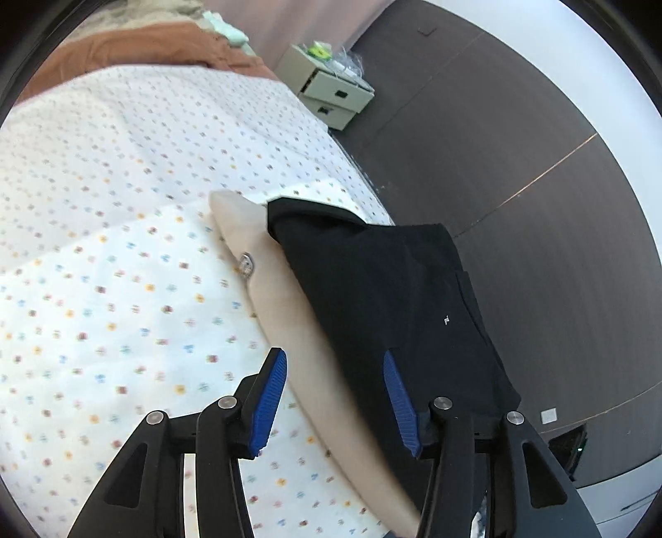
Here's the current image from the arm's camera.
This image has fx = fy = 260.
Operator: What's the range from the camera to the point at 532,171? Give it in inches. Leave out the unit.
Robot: 29.0
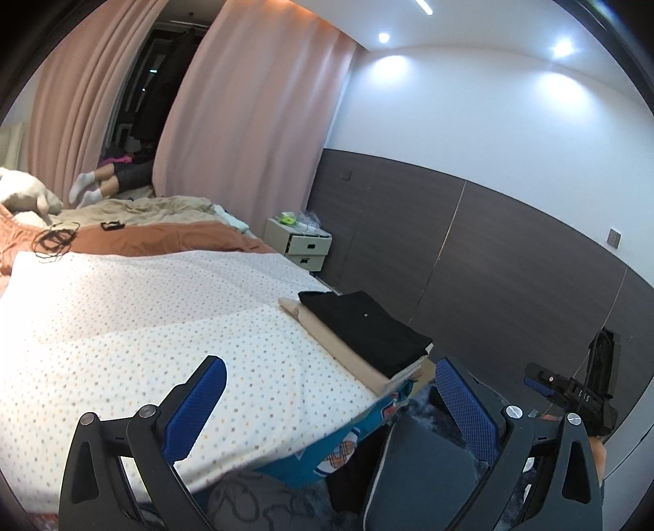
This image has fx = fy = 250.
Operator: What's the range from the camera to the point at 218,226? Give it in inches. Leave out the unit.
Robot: 43.8
